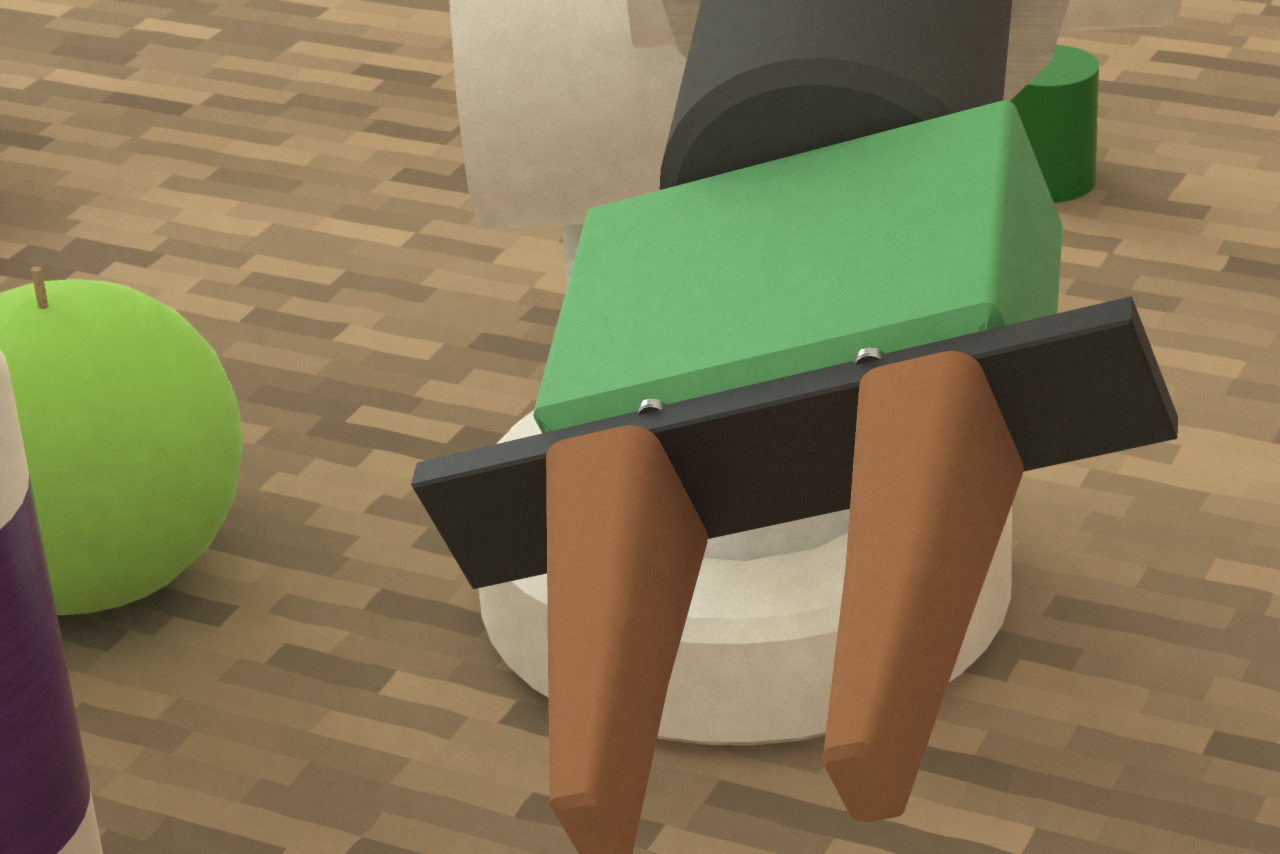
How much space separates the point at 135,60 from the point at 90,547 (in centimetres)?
36.6

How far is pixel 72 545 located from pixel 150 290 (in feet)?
0.65

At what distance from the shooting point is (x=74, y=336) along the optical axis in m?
0.69

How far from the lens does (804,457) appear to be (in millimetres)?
422

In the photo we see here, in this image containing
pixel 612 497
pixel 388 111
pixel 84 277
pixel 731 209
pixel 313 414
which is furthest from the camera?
pixel 388 111

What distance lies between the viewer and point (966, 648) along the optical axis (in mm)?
671

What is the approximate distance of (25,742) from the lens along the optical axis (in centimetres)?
56.1

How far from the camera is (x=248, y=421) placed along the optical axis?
2.611 ft

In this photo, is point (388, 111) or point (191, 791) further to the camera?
point (388, 111)

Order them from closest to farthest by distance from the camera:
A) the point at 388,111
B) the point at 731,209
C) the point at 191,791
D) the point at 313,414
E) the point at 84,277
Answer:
the point at 731,209, the point at 191,791, the point at 313,414, the point at 84,277, the point at 388,111

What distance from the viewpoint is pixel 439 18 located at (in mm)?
1027

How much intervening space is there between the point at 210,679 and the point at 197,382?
71mm

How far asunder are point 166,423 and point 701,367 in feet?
0.93

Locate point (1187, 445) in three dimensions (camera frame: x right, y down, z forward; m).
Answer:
(0.142, 0.005, 0.758)

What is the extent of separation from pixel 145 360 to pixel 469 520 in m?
0.26

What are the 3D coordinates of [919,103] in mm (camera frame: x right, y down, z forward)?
(44, -51, 457)

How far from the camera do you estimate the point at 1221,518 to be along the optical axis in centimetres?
72.8

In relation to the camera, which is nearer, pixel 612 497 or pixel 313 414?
pixel 612 497

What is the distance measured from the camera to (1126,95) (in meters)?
0.94

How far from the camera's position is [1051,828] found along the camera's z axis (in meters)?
0.63

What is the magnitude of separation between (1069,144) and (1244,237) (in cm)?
5.9

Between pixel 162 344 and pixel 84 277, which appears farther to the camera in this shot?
pixel 84 277

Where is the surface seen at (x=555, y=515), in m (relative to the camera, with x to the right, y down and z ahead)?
(-0.012, 0.013, 0.417)
